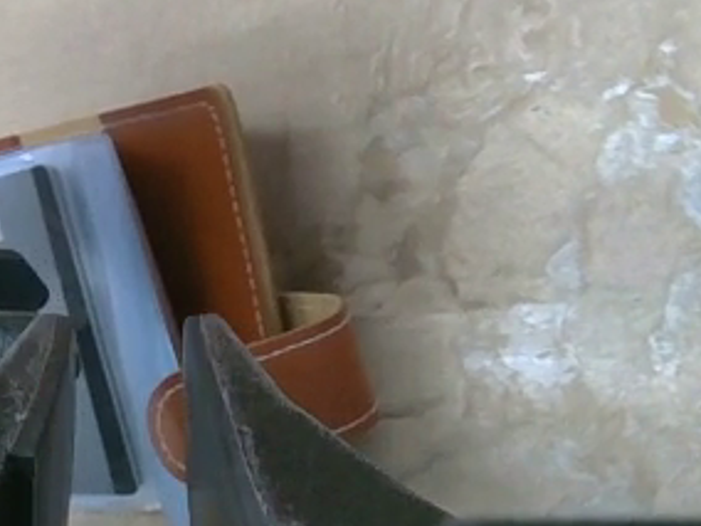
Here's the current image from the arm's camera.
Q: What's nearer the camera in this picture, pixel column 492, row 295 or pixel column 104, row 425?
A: Pixel column 492, row 295
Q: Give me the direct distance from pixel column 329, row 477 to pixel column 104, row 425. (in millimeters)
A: 175 millimetres
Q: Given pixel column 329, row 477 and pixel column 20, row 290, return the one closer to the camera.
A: Pixel column 329, row 477
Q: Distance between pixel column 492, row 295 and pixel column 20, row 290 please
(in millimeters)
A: 90 millimetres
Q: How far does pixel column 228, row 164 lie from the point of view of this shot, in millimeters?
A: 200 millimetres
